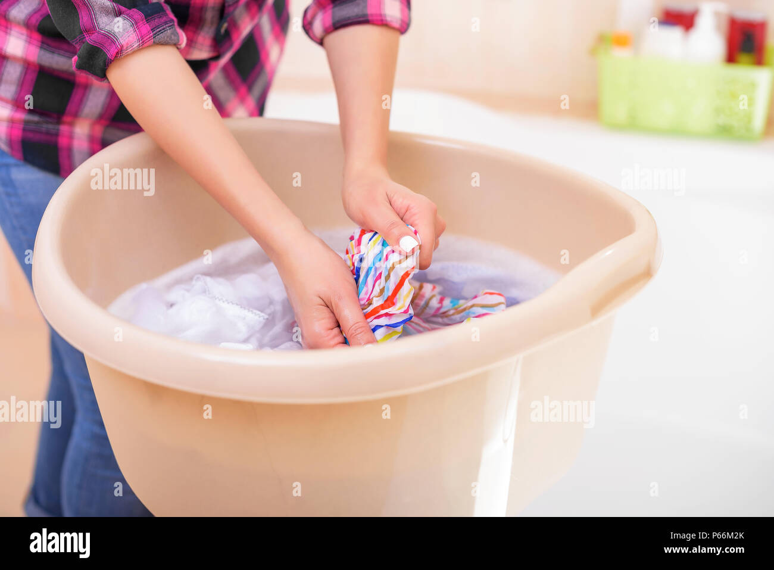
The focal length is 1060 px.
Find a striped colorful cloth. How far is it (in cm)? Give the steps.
Location: (402, 293)
Endpoints: (347, 262), (500, 311)
Apparent span = √((500 − 347)² + (311 − 262)²) = 161 px
Physical span ≈ 15.9 cm
Depth = focal length × physical span / apparent span = 1060 × 15.9 / 161 = 104.7 cm
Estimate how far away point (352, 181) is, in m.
1.136
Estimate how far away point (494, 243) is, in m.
1.252
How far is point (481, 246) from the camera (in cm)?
126.0
